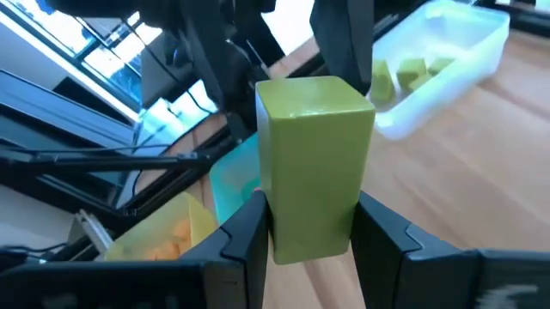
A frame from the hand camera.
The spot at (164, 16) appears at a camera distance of 123 millimetres.
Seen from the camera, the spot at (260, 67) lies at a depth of 651 millimetres.
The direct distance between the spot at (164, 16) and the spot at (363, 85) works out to 93 millimetres.
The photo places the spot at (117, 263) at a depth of 36 millimetres.
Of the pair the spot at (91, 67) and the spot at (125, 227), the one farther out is the spot at (91, 67).
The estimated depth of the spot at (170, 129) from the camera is 2841 millimetres.
